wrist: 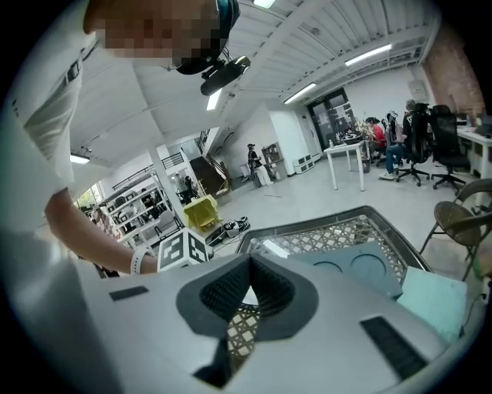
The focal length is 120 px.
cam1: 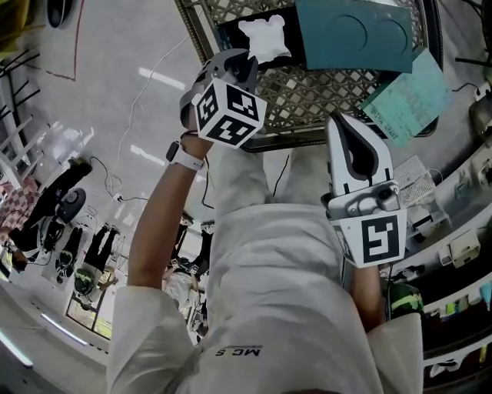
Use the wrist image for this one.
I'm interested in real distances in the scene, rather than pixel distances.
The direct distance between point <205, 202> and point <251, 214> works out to 3.3 ft.
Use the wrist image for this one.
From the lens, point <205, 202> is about 7.5 ft away.
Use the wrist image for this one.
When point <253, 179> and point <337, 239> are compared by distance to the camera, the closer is point <337, 239>.
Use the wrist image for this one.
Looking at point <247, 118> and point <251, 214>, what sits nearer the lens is point <251, 214>.
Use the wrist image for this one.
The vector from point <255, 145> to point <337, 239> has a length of 16.5 ft.
